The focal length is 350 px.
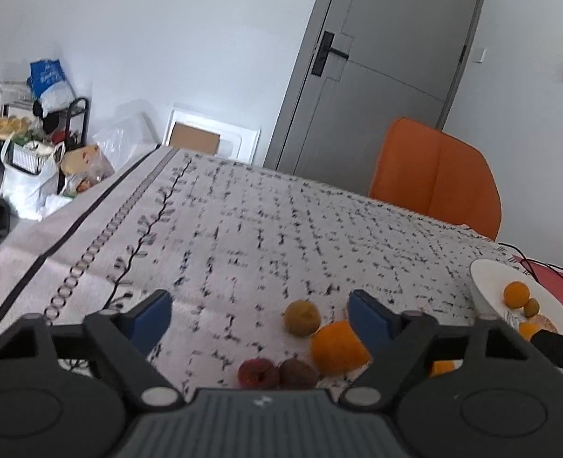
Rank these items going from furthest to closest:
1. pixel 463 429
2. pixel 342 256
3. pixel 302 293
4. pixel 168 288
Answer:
1. pixel 342 256
2. pixel 302 293
3. pixel 168 288
4. pixel 463 429

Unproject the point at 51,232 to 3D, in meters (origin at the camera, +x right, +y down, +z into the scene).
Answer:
(-0.197, 0.006, 0.251)

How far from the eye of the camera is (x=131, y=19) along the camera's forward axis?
139.3 centimetres

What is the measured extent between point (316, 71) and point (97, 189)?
4.872 ft

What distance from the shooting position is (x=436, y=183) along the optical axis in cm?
89.7

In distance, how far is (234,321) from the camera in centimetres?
24.4

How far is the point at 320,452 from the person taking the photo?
0.155 feet

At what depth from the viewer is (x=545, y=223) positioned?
96.8cm

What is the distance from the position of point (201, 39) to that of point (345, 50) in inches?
28.10

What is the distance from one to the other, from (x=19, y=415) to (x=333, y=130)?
5.894 feet

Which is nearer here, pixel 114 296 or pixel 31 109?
pixel 114 296

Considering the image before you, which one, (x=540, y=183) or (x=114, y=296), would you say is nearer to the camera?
(x=114, y=296)

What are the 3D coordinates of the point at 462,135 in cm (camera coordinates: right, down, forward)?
(93.0, -46.7, 155.7)

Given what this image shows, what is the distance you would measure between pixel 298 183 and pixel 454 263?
0.273m

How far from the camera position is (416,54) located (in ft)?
5.101

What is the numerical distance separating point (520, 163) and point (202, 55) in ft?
5.013

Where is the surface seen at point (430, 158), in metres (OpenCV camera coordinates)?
(0.405, -0.186, 0.866)

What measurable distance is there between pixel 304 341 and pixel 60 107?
5.686ft

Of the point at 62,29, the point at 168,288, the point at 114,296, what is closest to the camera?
the point at 114,296

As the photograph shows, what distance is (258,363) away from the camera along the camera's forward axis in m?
0.196

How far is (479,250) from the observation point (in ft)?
1.785

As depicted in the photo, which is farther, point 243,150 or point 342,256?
point 243,150

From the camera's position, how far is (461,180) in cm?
89.6
